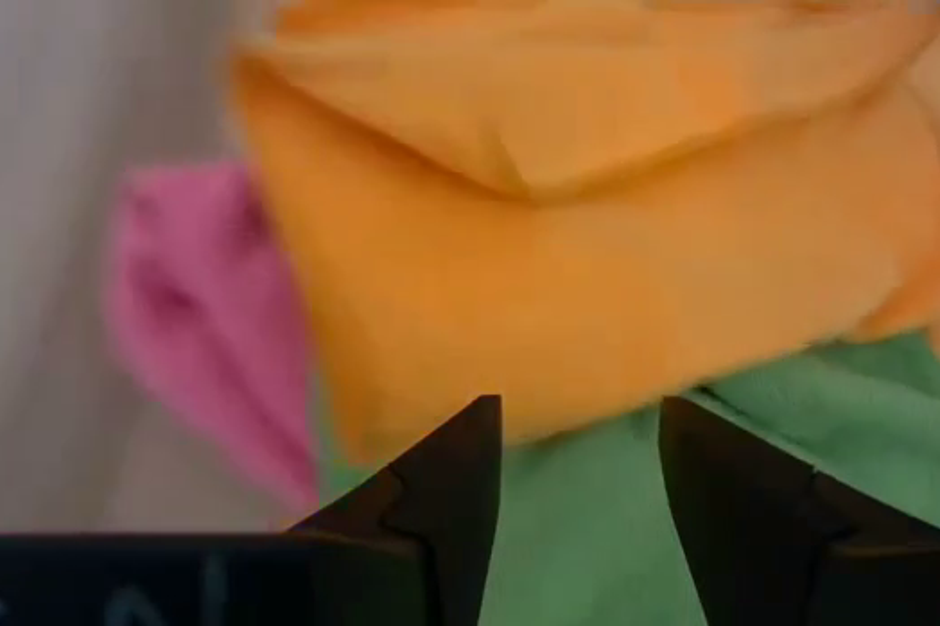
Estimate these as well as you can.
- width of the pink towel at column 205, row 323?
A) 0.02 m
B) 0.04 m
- B)
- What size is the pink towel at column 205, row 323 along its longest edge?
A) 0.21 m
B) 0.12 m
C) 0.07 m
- C)
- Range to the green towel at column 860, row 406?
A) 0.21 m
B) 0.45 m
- A)
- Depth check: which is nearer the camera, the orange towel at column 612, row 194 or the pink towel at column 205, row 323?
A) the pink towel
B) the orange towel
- A)
